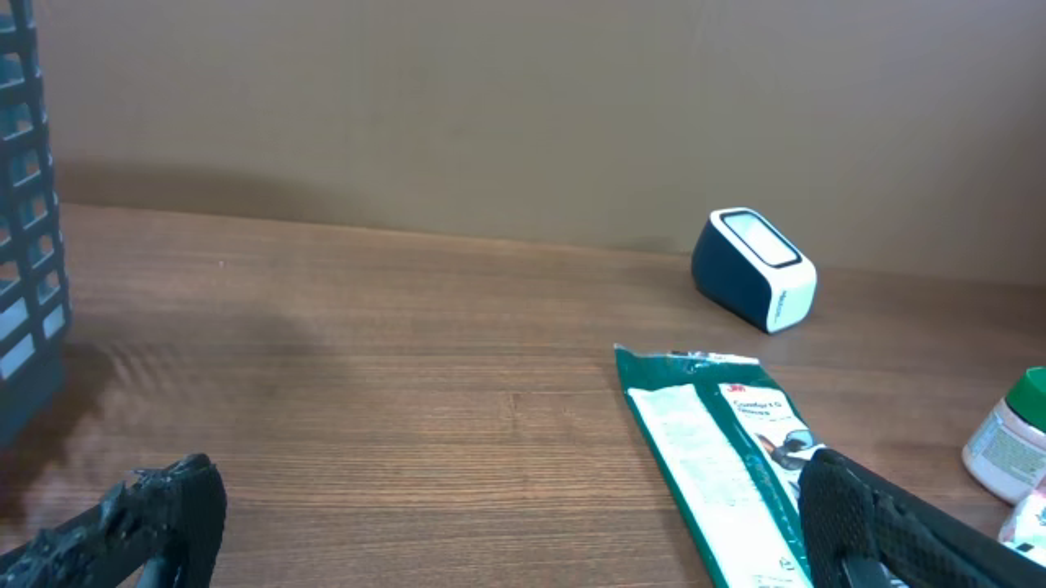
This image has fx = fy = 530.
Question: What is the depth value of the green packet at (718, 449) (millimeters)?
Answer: 351 mm

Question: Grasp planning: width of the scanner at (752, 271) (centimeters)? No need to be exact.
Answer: 14 cm

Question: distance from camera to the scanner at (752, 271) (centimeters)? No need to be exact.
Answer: 52 cm

